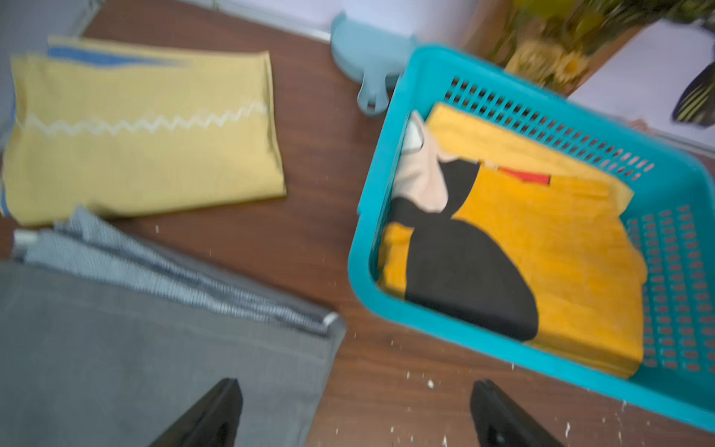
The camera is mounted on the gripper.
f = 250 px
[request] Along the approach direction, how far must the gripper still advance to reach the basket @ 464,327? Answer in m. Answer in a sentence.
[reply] To be level with the basket @ 464,327, the gripper must still advance 0.059 m.
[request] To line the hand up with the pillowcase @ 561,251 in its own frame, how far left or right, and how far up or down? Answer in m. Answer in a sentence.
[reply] The alignment correction needed for the pillowcase @ 561,251 in the tool frame is 0.227 m right and 0.057 m down.
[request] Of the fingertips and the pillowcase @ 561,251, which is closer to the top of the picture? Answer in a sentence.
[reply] The pillowcase @ 561,251 is closer to the top edge than the fingertips.
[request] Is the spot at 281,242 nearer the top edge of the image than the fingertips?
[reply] Yes.
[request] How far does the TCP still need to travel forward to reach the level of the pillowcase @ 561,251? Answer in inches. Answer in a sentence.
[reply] The axial distance from the jaws to the pillowcase @ 561,251 is 6.9 in.
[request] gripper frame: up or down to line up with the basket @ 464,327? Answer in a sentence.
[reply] For pointing at the basket @ 464,327, the required vertical shift in the gripper's frame is down.
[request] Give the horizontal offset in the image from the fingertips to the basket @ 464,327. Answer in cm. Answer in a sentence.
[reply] Laterally, the basket @ 464,327 lies away from the gripper tips by 7.1 cm right.
